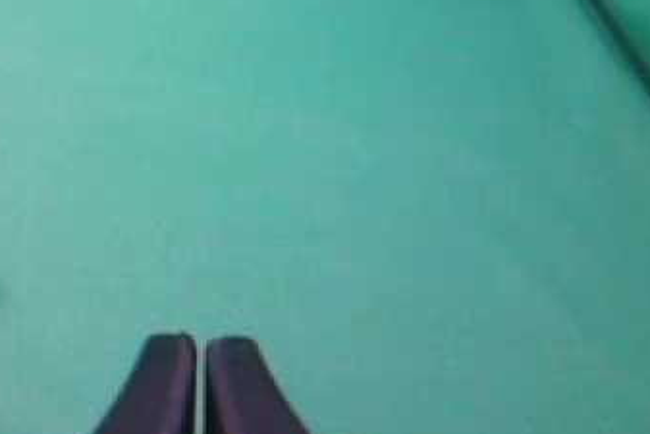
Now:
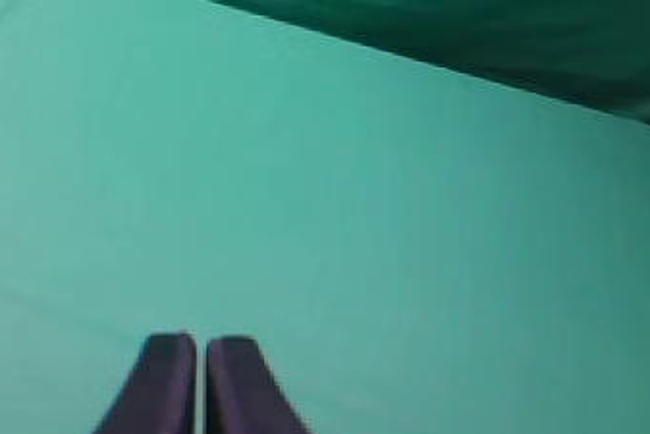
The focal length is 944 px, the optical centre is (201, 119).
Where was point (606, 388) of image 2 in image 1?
[405, 25]
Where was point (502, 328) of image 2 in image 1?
out of view
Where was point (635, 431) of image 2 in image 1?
[442, 53]
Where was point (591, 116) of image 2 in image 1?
out of view
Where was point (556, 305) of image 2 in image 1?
out of view
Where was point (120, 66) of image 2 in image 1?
out of view
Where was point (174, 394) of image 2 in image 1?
on the gripper
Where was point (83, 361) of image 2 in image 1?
out of view
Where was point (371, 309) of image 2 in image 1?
out of view
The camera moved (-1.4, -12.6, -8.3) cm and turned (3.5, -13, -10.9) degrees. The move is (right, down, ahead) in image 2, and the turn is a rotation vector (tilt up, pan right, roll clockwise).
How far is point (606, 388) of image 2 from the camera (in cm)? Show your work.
In image 1: (405, 25)
Lens distortion: small
With the camera's turn undone = (405, 25) rotated by (-3.5, 13, 10.9) degrees = (653, 142)
Parallax in y = 142 - 388 = -246 px
Pixels from centre = 142 - 119 = 23 px
Depth = (focal length × move down - pixels from centre × move ahead) / parallax = (944 × (-12.6) - 23 × (-8.3)) / (-246) = (-11894.4 - (-190.9)) / (-246) = -11703.5 / (-246) = 47.6 cm
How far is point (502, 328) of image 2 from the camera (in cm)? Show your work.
In image 1: out of view, so can't triangulate
Estimated depth ≈ 51.0 cm
